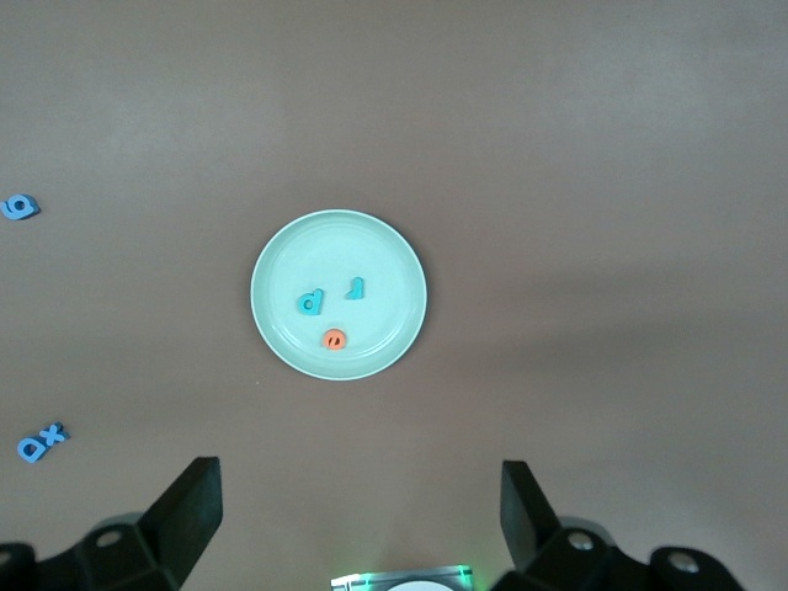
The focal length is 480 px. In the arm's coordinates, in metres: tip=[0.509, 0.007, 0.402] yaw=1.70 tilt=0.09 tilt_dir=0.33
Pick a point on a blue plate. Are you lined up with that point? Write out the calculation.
Blue plate: at (337, 280)
Spot straight below the gripper: (378, 277)
Offset right in the image ≈ -0.047 m
Offset up in the image ≈ -0.002 m
Image right, in the arm's axes = (cos(yaw), sin(yaw)) = (cos(1.70), sin(1.70)) = (-0.129, 0.992)
Image up, in the arm's axes = (-sin(yaw), cos(yaw)) = (-0.992, -0.129)
Move = offset right × image right + offset up × image up = -0.047 × (-0.129, 0.992) + (-0.002) × (-0.992, -0.129) = (0.008, -0.046) m
New position = tip + move = (0.509, 0.007) + (0.008, -0.046) = (0.517, -0.039) m
Length of the move = √(0.008² + (-0.046)²) = 0.047 m
Lined up (within 0.02 m)? 0.047 ≥ 0.02, so no
